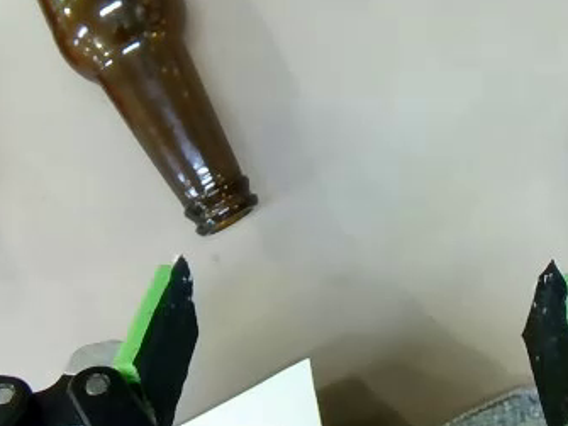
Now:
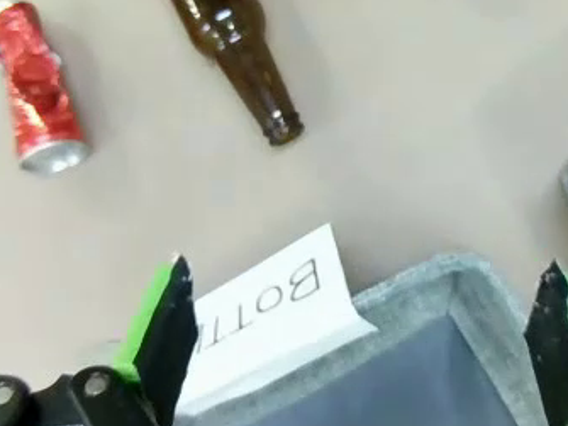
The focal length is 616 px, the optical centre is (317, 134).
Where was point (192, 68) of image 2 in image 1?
[82, 93]
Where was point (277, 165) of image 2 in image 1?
[213, 257]
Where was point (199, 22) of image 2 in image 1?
[70, 23]
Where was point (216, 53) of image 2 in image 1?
[100, 74]
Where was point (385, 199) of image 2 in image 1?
[400, 309]
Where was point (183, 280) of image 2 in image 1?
on the gripper
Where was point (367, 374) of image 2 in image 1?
out of view
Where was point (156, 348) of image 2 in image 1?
on the gripper
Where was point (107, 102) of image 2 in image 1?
out of view
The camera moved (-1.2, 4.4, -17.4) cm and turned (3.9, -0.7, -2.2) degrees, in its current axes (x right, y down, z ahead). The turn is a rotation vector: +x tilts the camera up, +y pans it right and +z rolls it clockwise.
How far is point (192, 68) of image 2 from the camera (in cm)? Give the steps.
Match in image 1: (82, 93)
Lens distortion: too large to triangulate
Depth ≈ 44.4 cm
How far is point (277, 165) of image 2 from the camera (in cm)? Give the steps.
Match in image 1: (213, 257)
Lens distortion: small
Corrected for the turn = (213, 257) rotated by (-3.9, 0.7, 2.2) degrees = (214, 297)
Parallax in y = 297 − 165 = 132 px
Pixels from centre = 297 − 134 = 163 px
Depth = (focal length × move down − pixels from centre × move ahead) / parallax = (616 × 4.4 − 163 × (-17.4)) / 132 = (2710.4 − (-2836.2)) / 132 = 5546.6 / 132 = 42.0 cm
